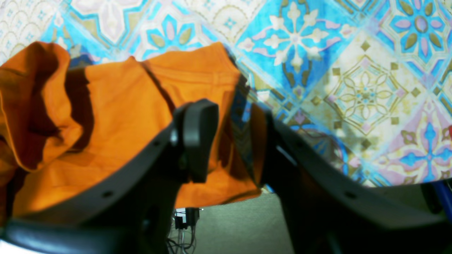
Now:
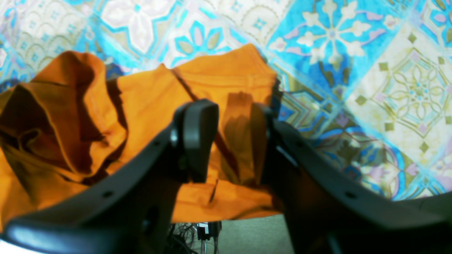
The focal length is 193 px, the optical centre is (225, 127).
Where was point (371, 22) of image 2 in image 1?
[329, 30]
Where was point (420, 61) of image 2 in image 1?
[370, 67]
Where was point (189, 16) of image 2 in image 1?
[162, 10]
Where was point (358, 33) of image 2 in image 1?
[316, 40]
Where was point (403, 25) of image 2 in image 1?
[358, 34]
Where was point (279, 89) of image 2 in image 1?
[246, 87]
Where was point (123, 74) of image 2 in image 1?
[92, 63]
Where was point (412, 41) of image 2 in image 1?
[365, 49]
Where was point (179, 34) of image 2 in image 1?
[151, 26]
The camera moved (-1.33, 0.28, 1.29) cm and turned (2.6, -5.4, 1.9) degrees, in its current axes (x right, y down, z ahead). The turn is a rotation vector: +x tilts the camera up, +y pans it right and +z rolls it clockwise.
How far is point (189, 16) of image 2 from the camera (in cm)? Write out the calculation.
Match in image 1: (162, 10)
Lens distortion: small
Corrected for the turn = (162, 10) rotated by (-2.6, 5.4, -1.9) degrees = (179, 26)
Shift in x = 179 - 189 = -10 px
Pixels from centre = 179 - 225 = -46 px
Depth = (focal length × move right - pixels from centre × move ahead) / shift = (193 × (-1.33) - (-46) × 1.29) / (-10) = (-256.69 - (-59.34)) / (-10) = -197.35 / (-10) = 19.7 cm
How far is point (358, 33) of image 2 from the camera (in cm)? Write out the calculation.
Match in image 1: (316, 40)
Lens distortion: small
Corrected for the turn = (316, 40) rotated by (-2.6, 5.4, -1.9) degrees = (334, 43)
Shift in x = 334 - 358 = -24 px
Pixels from centre = 334 - 225 = 109 px
Depth = (focal length × move right - pixels from centre × move ahead) / shift = (193 × (-1.33) - 109 × 1.29) / (-24) = (-256.69 - 140.61) / (-24) = -397.3 / (-24) = 16.6 cm
